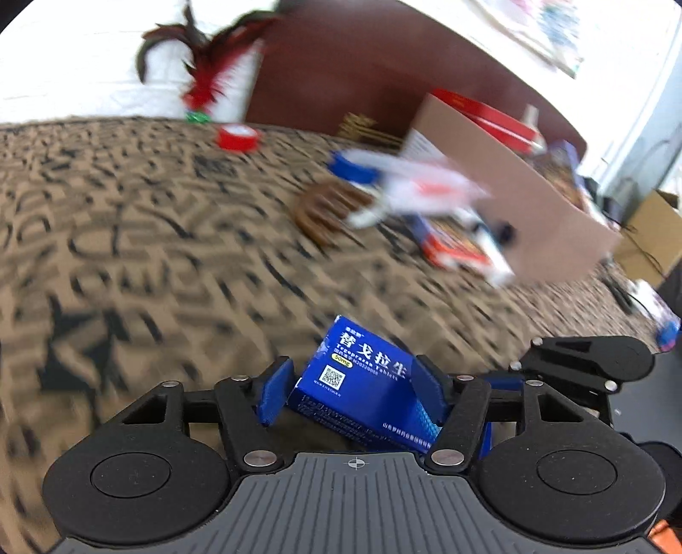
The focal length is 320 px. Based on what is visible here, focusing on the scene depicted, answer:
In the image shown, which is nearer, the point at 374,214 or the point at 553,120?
the point at 374,214

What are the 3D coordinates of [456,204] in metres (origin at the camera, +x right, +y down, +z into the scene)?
(0.105, -0.087, 0.307)

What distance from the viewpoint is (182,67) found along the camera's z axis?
1.009 feet

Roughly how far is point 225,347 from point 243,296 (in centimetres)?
3.9

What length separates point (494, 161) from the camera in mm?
310

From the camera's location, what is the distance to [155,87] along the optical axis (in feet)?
1.016

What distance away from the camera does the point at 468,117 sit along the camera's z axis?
0.338m

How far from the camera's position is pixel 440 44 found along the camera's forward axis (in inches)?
15.29

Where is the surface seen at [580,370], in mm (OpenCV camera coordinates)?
(125, 45, 139)

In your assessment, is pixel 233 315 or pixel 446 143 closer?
pixel 233 315

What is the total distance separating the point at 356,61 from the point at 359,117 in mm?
97

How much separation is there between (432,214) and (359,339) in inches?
8.27

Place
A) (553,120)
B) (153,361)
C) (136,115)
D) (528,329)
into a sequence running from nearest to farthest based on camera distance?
1. (153,361)
2. (528,329)
3. (136,115)
4. (553,120)

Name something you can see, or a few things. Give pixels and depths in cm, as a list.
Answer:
- blue cap (354,168): 33.1 cm
- red-blue pack (448,243): 28.7 cm
- brown comb (328,209): 27.2 cm
- blue medicine box (362,384): 13.9 cm
- cardboard container (512,192): 29.8 cm
- red tape roll (237,137): 29.7 cm

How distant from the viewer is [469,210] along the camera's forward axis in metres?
0.338

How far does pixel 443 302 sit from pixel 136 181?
0.924 ft

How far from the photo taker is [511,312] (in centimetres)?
28.4

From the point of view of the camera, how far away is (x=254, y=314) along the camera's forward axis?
17.9 centimetres
